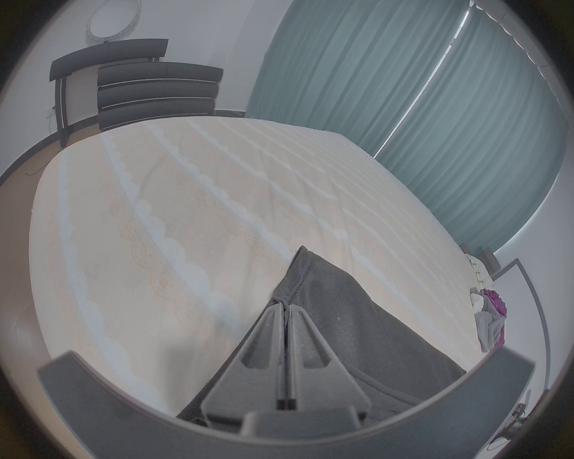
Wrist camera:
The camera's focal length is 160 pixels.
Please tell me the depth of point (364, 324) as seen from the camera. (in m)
0.127 metres.
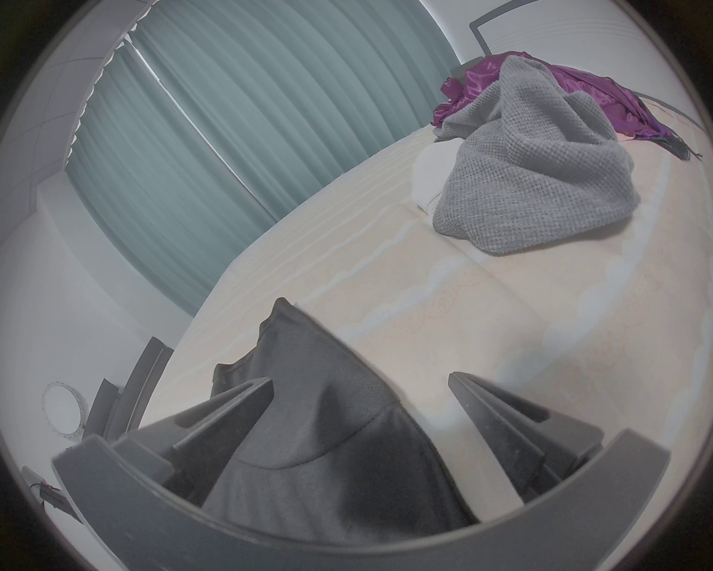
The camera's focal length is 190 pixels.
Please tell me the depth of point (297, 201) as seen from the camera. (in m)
1.223 metres.
